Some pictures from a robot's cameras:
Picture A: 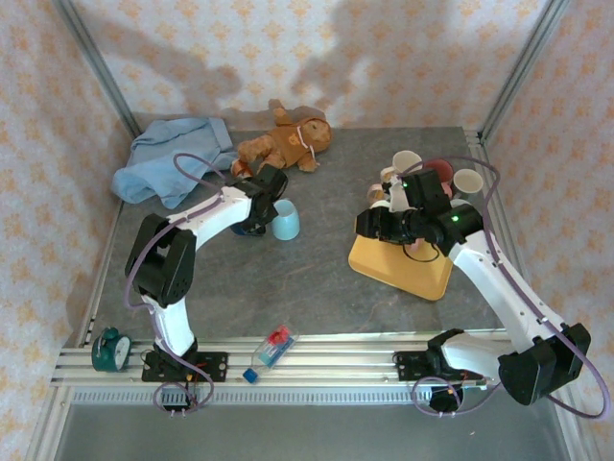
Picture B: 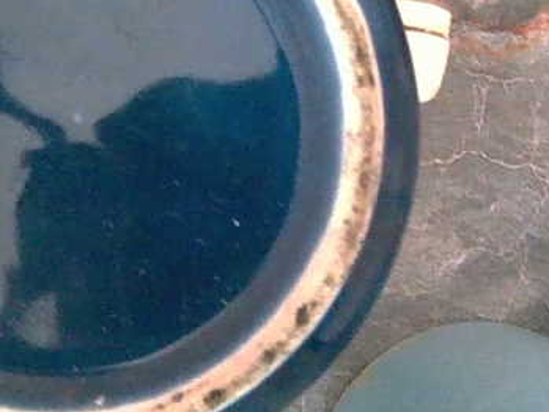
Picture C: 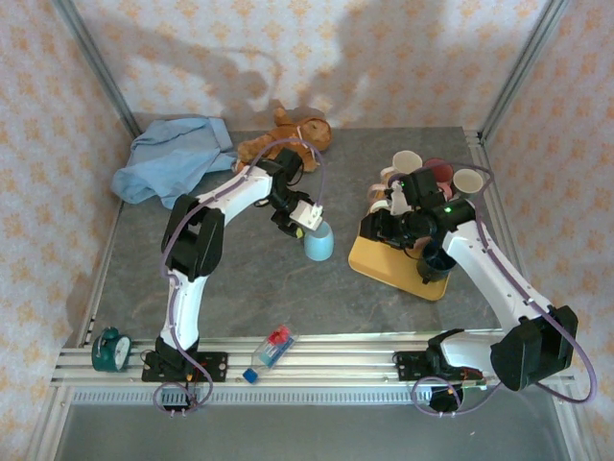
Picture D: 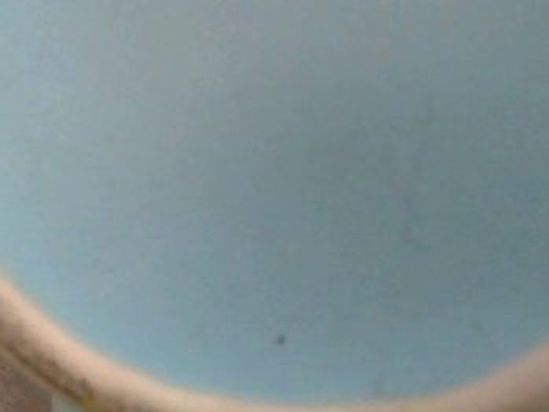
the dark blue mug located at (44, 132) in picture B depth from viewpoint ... 6.2 centimetres
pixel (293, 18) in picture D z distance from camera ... 3.9 centimetres
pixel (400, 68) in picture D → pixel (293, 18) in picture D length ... 0.7 centimetres
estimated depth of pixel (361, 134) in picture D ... 3.9 centimetres
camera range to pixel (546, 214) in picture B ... 16.6 centimetres
